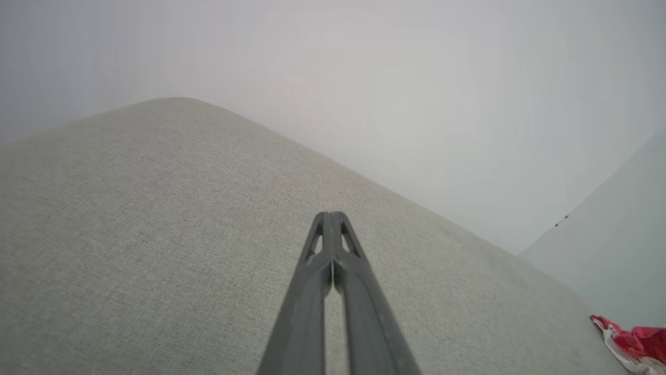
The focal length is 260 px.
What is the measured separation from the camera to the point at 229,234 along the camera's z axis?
24.7 centimetres

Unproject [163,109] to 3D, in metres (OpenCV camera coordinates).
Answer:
(-0.272, -0.143, 0.396)

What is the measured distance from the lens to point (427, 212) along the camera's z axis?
52.1 centimetres

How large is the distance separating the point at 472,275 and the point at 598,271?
3.219 ft

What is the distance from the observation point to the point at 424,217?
48.5 cm

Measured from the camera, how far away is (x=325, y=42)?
568mm

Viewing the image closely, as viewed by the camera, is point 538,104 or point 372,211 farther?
point 538,104

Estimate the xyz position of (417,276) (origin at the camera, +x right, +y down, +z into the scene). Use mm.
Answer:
(106, 98, 323)

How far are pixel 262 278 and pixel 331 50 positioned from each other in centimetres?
54.1

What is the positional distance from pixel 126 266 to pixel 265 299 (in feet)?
0.36

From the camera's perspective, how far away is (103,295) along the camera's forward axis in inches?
6.62

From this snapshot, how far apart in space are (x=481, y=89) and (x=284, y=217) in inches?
22.73

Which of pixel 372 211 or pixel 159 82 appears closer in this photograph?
pixel 372 211

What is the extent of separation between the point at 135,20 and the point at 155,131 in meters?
0.46

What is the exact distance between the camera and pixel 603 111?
595 mm

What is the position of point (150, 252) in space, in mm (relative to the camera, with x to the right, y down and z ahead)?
(-149, 43, 202)

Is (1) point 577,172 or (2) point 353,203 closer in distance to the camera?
(2) point 353,203

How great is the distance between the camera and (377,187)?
504mm

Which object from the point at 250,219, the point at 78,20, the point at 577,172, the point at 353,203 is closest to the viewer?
the point at 250,219

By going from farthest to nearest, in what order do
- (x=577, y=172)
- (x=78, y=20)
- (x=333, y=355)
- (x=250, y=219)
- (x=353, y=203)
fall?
1. (x=577, y=172)
2. (x=78, y=20)
3. (x=353, y=203)
4. (x=250, y=219)
5. (x=333, y=355)

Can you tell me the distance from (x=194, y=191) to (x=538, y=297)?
57.4 centimetres

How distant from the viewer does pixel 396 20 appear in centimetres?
53.6

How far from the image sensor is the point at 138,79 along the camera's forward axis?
630 millimetres
